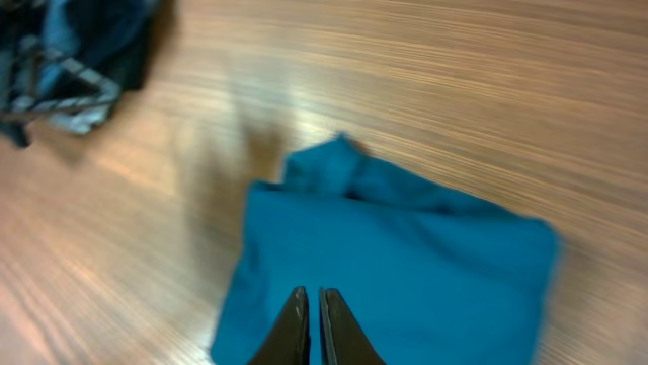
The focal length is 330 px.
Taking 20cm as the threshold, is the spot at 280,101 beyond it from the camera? Yes.
